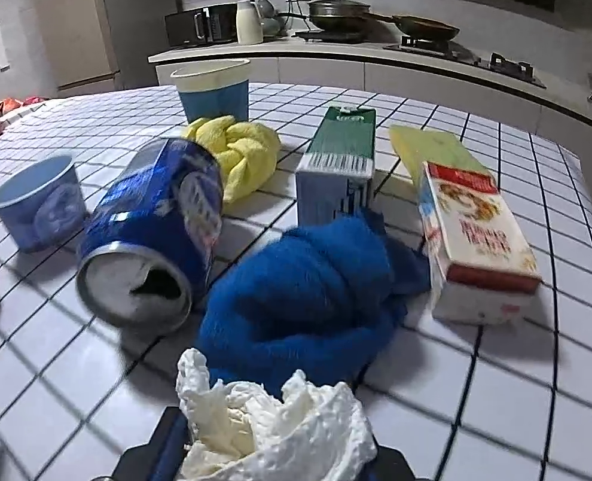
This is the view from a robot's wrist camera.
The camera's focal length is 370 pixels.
What's the camera's distance to the crumpled paper towel at (274,477)?
=> 7.3 cm or so.
What's the camera's distance to the surface at (186,319)?
=> 17.0 cm or so.
What's the camera's distance to the tipped can at (152,230)?
=> 13.8 cm or so.
What's the camera's distance to the surface at (232,58)?
=> 175.2 cm or so.
What's the camera's distance to the surface at (443,93)?
=> 137.4 cm or so.
What's the camera's distance to the surface at (405,55)?
=> 136.9 cm or so.
From this vantage point, how far off is the surface at (428,392)?
=> It's 13.6 cm away.
Is distance camera to the surface at (538,364) smaller than 7 cm? (Y/N)
=> N
